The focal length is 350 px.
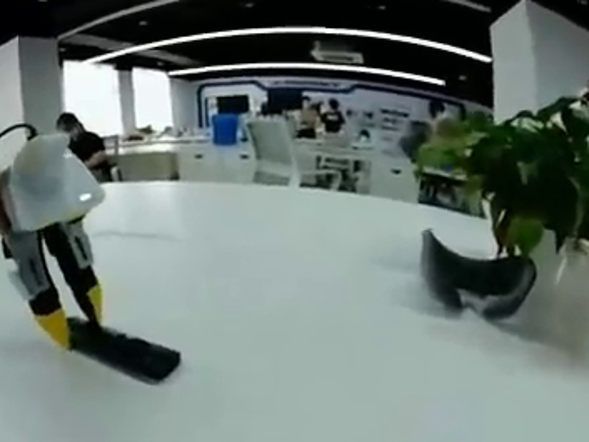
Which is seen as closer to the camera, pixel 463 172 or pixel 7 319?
pixel 7 319

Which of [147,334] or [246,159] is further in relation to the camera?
[246,159]

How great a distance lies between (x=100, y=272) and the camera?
46.0cm

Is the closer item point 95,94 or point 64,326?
point 64,326

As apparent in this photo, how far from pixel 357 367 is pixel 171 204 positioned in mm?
704

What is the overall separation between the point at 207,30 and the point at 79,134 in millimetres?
3104

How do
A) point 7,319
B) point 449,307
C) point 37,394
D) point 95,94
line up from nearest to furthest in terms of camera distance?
1. point 37,394
2. point 7,319
3. point 449,307
4. point 95,94

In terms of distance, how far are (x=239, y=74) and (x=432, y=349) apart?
6078 millimetres

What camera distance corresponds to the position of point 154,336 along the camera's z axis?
1.048ft

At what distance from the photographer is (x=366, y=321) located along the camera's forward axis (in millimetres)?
385

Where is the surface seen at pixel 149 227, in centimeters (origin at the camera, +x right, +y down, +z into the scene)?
(-28.9, 0.7, 67.0)

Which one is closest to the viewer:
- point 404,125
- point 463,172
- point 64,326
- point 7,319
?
point 64,326

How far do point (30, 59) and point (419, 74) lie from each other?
18.795 feet

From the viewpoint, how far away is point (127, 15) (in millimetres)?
3552

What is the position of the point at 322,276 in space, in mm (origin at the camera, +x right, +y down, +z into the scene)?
(41, 76, 495)

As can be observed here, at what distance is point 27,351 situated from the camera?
0.266m

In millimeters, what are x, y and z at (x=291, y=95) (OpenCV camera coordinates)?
(39, -2061, 5564)

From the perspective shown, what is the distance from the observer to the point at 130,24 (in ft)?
12.695

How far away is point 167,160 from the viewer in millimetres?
3163

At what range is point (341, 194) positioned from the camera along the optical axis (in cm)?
109.4

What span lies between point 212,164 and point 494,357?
2700 mm

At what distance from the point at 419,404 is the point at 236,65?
20.218 feet

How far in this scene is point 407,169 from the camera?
2.611 metres
